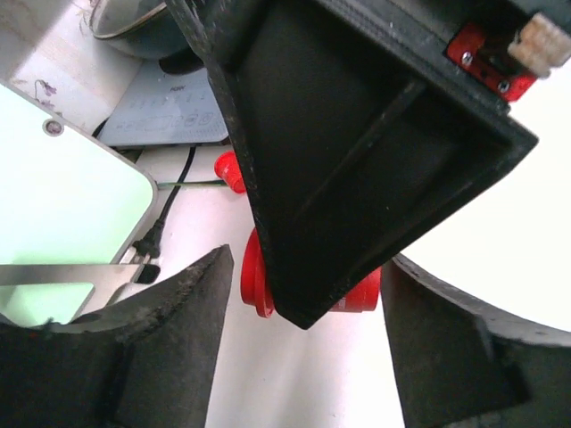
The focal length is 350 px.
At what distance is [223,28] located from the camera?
0.240ft

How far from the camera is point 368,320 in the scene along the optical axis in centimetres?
25.6

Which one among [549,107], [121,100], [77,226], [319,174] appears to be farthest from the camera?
[121,100]

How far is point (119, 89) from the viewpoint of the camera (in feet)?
1.78

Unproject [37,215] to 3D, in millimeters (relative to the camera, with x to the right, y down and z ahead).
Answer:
(-238, 0, 331)

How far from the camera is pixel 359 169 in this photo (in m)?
0.08

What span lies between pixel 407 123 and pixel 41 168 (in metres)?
0.37

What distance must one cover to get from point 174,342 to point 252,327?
22.4 cm

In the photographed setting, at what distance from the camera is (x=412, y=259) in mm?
261

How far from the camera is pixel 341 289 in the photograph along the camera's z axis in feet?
0.33

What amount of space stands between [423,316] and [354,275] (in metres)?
0.03

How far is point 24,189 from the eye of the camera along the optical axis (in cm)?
32.8

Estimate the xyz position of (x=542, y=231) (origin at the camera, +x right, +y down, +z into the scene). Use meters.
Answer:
(0.169, 0.011, 0.228)

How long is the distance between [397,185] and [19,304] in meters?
0.38

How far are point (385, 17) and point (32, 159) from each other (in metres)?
0.37

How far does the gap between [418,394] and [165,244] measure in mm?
357

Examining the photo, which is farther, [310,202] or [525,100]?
[525,100]

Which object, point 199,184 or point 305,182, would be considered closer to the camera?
point 305,182

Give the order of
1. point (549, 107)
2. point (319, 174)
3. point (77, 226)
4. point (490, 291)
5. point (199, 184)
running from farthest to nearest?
point (199, 184) → point (77, 226) → point (549, 107) → point (490, 291) → point (319, 174)

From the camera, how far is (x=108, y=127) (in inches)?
20.41

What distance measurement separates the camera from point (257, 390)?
10.73 inches

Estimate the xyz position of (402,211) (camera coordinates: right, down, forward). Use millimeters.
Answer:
(28, -1, 83)

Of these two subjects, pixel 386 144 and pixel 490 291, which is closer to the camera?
pixel 386 144
